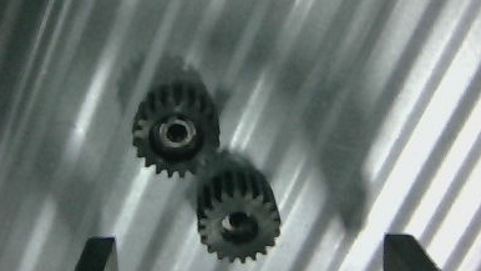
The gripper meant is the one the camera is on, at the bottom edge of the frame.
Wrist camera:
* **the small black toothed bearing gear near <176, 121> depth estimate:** 14.2 centimetres
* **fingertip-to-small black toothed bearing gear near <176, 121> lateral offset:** Left 1.9 centimetres
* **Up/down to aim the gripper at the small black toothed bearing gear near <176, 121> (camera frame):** Up
